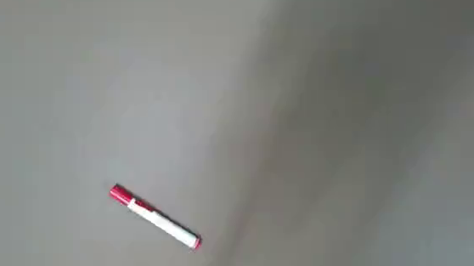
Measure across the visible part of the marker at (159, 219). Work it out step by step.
Actual size ≈ 13.9 cm
Edges: (111, 188), (199, 245)
Size in pixels = √((199 - 111)² + (245 - 188)²) = 105 px
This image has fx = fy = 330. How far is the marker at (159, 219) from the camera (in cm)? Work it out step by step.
Depth = focal length · actual size / size in pixels = 330 · 13.9 / 105 = 43.7 cm
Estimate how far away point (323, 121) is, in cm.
40.6
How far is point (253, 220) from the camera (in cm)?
44.3
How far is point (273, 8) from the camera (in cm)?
37.8
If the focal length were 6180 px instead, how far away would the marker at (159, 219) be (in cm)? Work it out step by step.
Depth = focal length · actual size / size in pixels = 6180 · 13.9 / 105 = 818.1 cm
